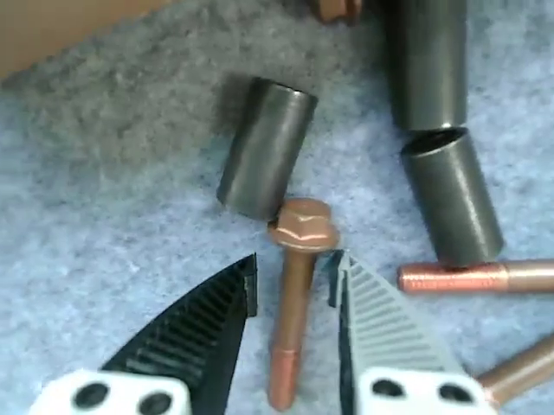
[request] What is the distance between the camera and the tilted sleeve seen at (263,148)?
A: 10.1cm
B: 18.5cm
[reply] A
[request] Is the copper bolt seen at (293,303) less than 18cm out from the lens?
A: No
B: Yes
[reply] B
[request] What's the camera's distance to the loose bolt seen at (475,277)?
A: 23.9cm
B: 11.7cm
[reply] B
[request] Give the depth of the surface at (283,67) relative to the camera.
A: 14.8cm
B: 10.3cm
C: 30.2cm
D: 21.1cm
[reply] B
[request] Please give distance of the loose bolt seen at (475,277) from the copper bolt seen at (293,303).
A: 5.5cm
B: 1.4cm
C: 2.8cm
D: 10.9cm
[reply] A
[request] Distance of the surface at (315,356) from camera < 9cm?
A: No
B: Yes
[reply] A
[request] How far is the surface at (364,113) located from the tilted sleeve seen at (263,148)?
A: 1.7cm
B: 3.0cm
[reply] B
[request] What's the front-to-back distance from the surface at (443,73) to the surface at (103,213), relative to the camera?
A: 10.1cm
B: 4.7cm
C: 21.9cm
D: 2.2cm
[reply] D
